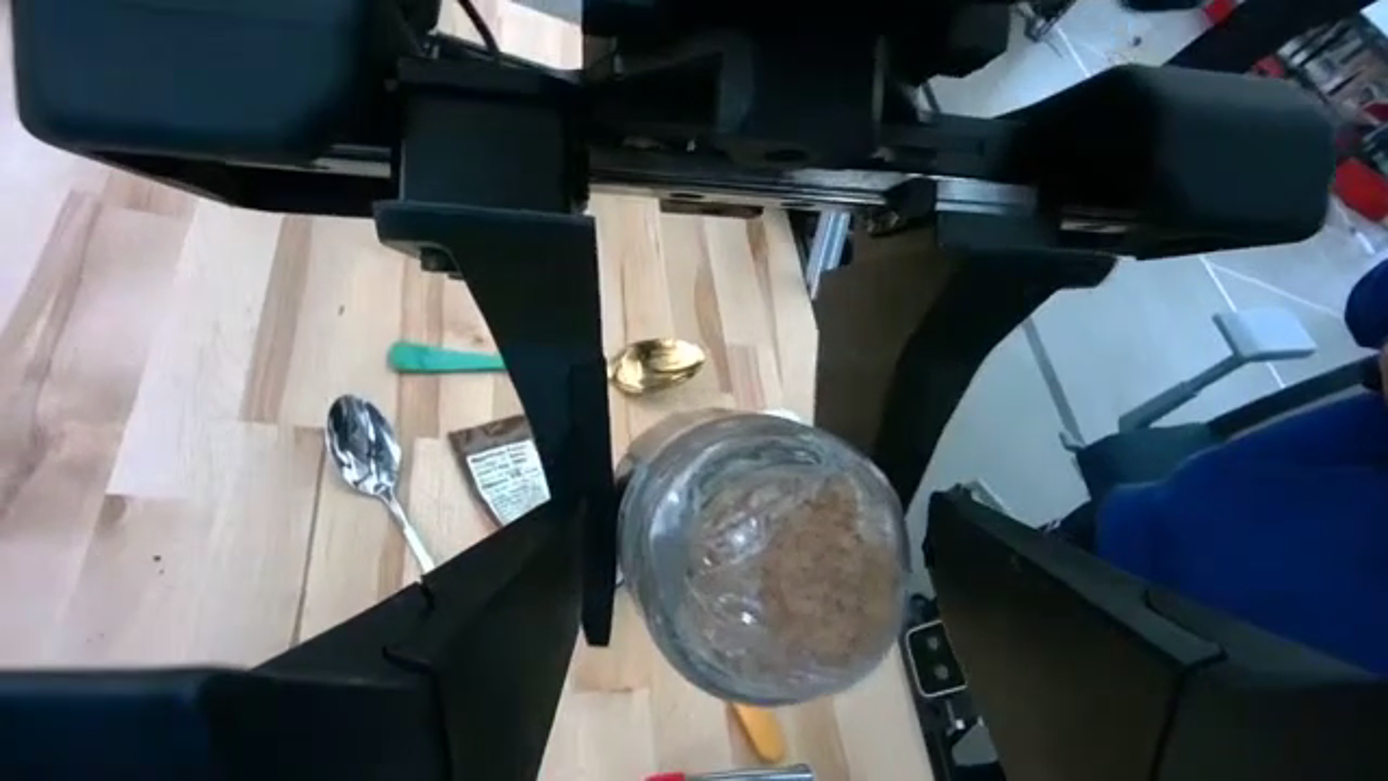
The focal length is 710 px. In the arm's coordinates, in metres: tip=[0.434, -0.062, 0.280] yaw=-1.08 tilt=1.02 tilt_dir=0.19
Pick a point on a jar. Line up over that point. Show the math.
Jar: at (764, 556)
Spot straight below the gripper: (765, 519)
Gap right in the picture ≈ -0.009 m
Gap up in the picture ≈ -0.013 m
Picture right, in the arm's axes = (cos(yaw), sin(yaw)) = (cos(-1.08), sin(-1.08)) = (0.471, -0.882)
Picture up, in the arm's axes = (-sin(yaw), cos(yaw)) = (0.882, 0.471)
Move = gap right * picture right + gap up * picture up = -0.009 * (0.471, -0.882) + (-0.013) * (0.882, 0.471) = (-0.016, 0.002) m
Target = tip + move = (0.434, -0.062) + (-0.016, 0.002) = (0.418, -0.060) m
Length of the move = sqrt((-0.016)^2 + 0.002^2) = 0.016 m
Lined up to begin with (within 0.02 m)? 0.016 < 0.02, so yes
